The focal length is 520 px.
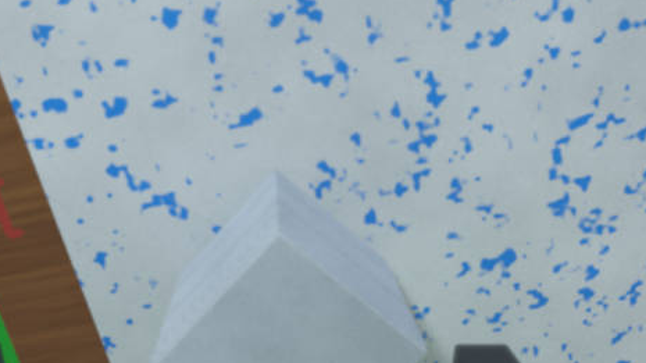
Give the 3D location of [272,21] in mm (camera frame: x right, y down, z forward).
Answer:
(-11, -36, 113)

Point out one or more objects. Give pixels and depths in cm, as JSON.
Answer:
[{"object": "cube", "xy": [285, 312], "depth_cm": 9.4}]

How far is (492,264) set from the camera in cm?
13.8

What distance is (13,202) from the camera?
120mm

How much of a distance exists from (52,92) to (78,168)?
19mm

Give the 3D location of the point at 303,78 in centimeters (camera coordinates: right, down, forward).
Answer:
(-0.5, -2.4, 11.8)

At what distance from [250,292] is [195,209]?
1.57 inches

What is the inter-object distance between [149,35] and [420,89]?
63mm

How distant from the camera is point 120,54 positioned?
0.112 m

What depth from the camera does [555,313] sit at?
0.144 m

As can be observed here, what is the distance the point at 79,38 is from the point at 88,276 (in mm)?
59

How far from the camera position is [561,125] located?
128 mm

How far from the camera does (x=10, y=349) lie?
133mm

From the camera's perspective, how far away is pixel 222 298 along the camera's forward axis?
3.62 inches

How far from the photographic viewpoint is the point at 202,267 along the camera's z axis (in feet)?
0.380
